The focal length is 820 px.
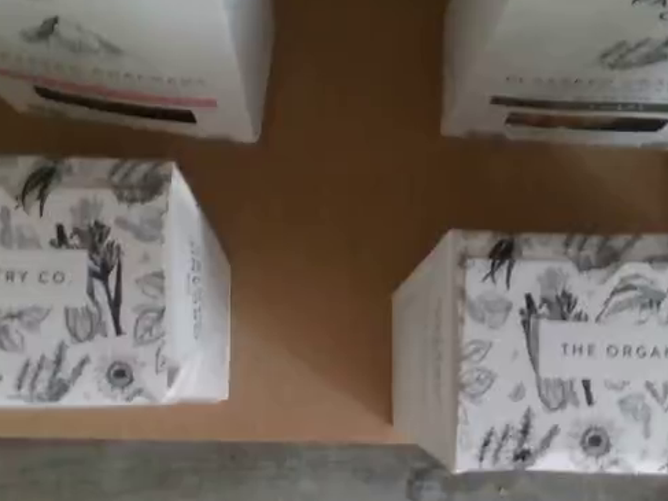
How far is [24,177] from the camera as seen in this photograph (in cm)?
21.6

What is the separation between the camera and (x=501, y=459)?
0.690 ft

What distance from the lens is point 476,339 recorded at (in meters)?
0.212

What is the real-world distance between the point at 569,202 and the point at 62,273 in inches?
10.76

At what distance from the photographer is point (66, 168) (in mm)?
218

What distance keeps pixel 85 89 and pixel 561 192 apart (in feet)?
0.749

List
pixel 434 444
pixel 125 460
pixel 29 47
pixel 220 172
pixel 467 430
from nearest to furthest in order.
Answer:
pixel 467 430 → pixel 434 444 → pixel 29 47 → pixel 220 172 → pixel 125 460

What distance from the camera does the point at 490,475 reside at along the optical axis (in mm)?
458

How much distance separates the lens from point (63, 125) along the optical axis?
40.6 centimetres

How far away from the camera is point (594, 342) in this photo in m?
0.212

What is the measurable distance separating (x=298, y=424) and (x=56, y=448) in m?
0.148

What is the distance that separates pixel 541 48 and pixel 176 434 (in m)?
0.235

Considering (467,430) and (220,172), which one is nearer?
(467,430)

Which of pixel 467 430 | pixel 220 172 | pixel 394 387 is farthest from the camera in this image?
pixel 220 172

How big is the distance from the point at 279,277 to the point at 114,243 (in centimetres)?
19.0

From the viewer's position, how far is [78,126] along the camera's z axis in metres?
0.406

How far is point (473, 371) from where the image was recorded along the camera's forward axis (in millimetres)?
211

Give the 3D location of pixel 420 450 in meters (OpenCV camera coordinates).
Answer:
(0.048, 0.112, 0.459)

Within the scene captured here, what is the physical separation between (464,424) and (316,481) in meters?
0.260

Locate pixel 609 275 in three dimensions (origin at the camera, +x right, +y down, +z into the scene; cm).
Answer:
(7.2, 0.6, 21.5)

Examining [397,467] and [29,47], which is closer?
[29,47]

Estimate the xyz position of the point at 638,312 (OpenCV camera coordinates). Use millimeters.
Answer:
(79, 16, 214)

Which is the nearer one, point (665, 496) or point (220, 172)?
point (220, 172)
